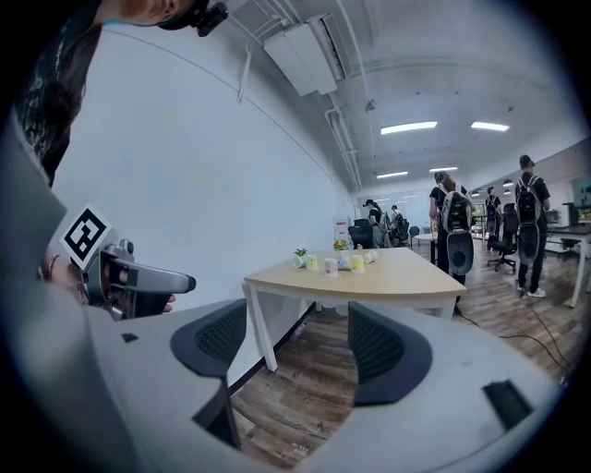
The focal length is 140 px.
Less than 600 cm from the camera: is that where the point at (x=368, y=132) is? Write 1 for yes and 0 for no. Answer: 1
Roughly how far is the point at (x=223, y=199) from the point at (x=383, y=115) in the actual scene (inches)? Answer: 161.4 in
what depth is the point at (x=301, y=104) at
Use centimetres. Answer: 191.7 cm
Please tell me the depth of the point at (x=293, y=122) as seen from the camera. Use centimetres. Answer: 166.5 cm
